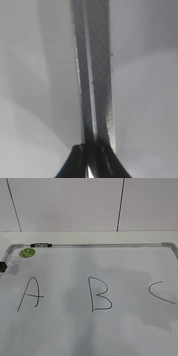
What's the approach-axis offset to the grey frame rail at 94,73 from the fingertips? Reply in plain English.
Depth-wise, along the approach, the grey frame rail at 94,73 lies in front of the fingers by 1.5 cm.
What would it take, sideways and vertically, for the arm to point at the grey frame rail at 94,73? Reply in plain English.
The alignment correction needed for the grey frame rail at 94,73 in the gripper frame is 0.1 cm to the right and 4.4 cm up.
